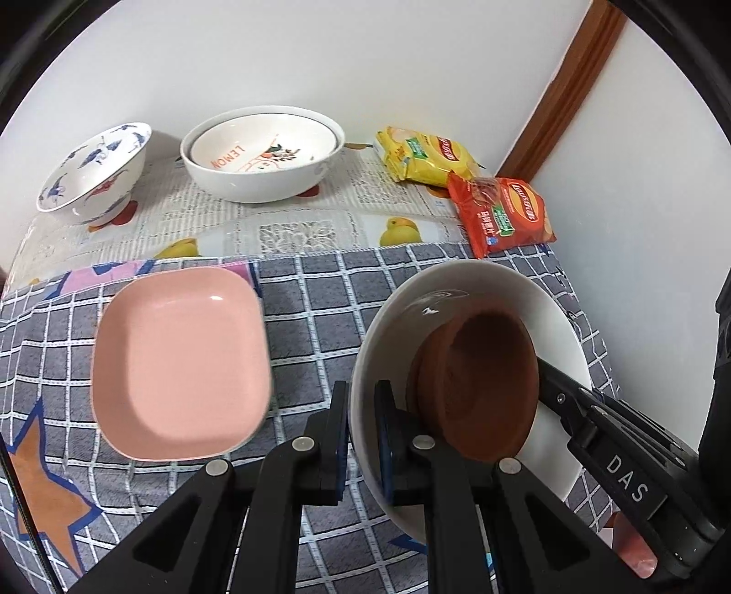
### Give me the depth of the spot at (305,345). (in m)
I'd say 0.227 m.

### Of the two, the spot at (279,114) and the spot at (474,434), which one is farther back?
It's the spot at (279,114).

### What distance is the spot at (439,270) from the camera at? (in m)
Roughly 0.110 m from the viewpoint.

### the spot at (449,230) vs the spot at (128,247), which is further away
The more distant is the spot at (449,230).

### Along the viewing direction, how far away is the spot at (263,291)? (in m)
I'd estimate 0.239 m.

